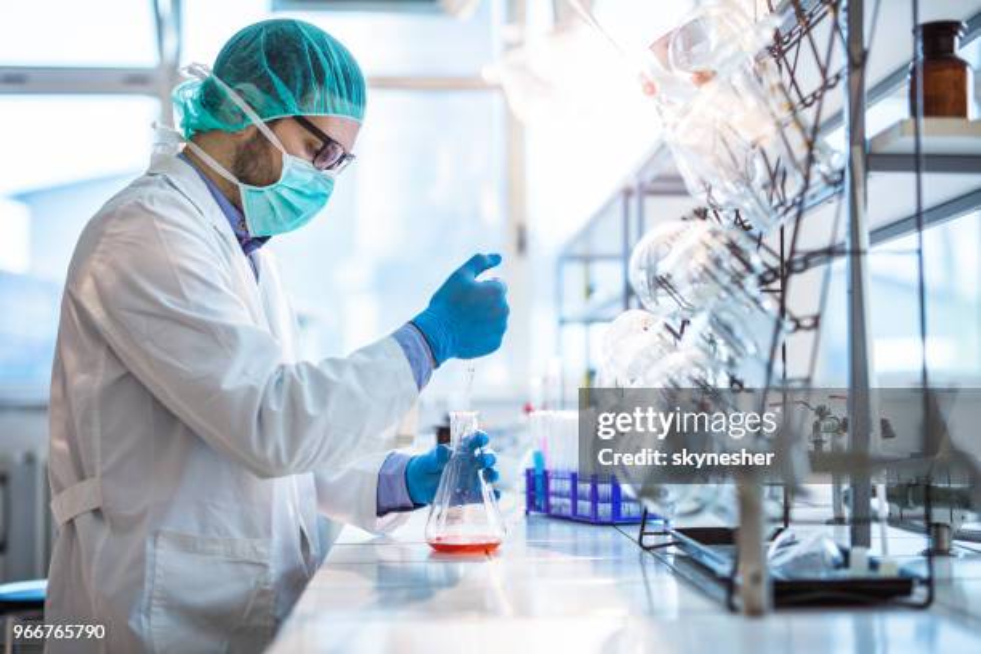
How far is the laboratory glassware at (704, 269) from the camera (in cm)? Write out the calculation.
Edges: (628, 269), (763, 269)
True span: about 15.9 cm
Apparent span = 763 - 628 = 135 px
Focal length: about 960 px
Depth = focal length * true span / apparent span = 960 * 15.9 / 135 = 113.1 cm
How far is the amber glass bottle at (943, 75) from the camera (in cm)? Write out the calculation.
Edges: (941, 20), (939, 118)
True span: about 12.6 cm
Apparent span = sqrt((941 - 939)^2 + (118 - 20)^2) = 98 px
Depth = focal length * true span / apparent span = 960 * 12.6 / 98 = 123.4 cm
